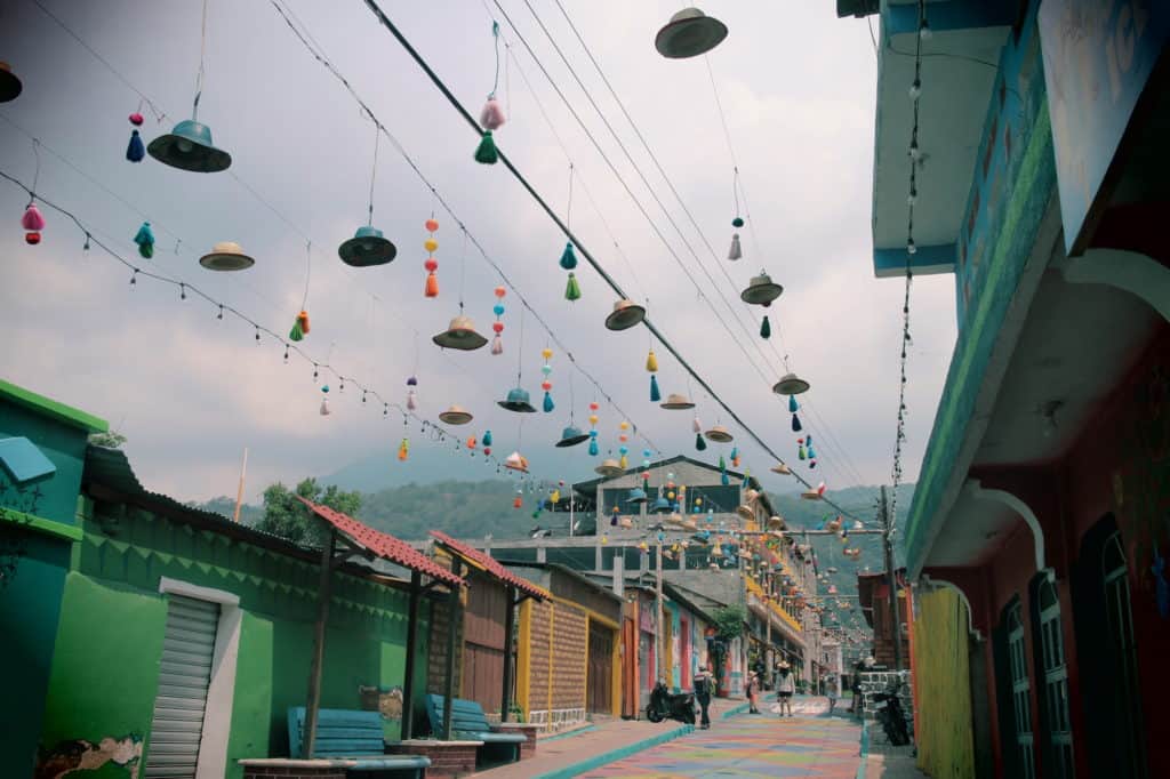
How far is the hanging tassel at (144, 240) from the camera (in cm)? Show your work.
Opposite edges: (142, 223), (151, 258)
True size ≈ 32.2 cm
Size in pixels = √((151 - 142)² + (258 - 223)²) = 36 px
Focal length ≈ 980 px
Distance from the camera = focal length × true size / size in pixels = 980 × 32.2 / 36 = 876.6 cm
